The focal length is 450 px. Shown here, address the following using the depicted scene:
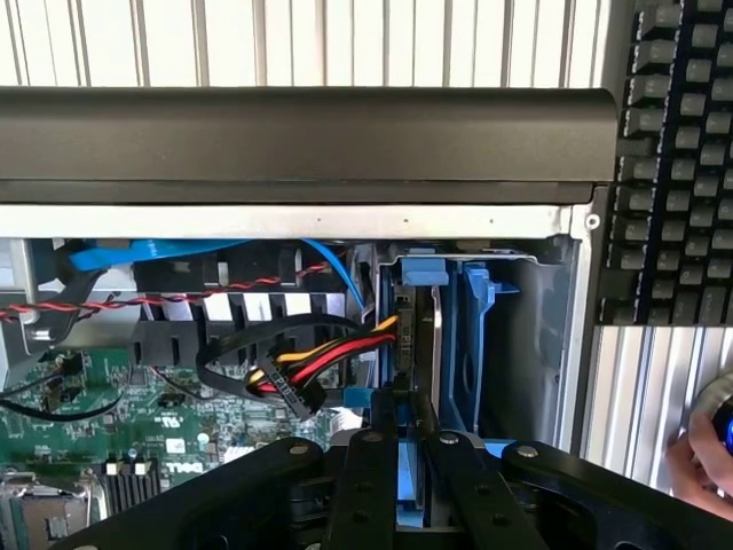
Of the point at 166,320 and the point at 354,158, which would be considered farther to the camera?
the point at 166,320

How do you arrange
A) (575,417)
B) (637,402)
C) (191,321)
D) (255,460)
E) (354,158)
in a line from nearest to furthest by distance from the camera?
(255,460) < (354,158) < (575,417) < (191,321) < (637,402)

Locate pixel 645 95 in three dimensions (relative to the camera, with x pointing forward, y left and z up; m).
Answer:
(0.269, -0.169, 0.111)

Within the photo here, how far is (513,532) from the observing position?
2.67 inches

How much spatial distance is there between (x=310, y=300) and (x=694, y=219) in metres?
0.25

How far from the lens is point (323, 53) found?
0.30 m

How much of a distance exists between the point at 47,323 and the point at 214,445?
195 mm

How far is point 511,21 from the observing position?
0.30m

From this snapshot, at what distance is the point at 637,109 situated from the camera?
0.904ft

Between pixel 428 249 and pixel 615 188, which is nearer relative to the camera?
pixel 428 249

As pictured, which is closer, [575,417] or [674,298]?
[575,417]

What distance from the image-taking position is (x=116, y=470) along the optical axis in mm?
316

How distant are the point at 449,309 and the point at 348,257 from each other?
54mm

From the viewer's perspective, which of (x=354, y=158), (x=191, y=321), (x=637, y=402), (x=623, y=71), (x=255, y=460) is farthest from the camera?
(x=637, y=402)

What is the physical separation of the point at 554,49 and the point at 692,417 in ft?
0.97

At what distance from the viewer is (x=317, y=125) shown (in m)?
0.14

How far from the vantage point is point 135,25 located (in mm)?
296

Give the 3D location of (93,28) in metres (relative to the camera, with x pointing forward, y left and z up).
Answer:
(0.295, 0.181, 0.167)

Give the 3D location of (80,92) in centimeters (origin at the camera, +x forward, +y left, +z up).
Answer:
(14.5, 9.3, 6.1)

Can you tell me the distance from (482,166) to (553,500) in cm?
9.6

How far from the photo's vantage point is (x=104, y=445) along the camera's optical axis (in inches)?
13.11

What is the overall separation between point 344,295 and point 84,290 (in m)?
0.12

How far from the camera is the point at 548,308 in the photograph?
0.19m
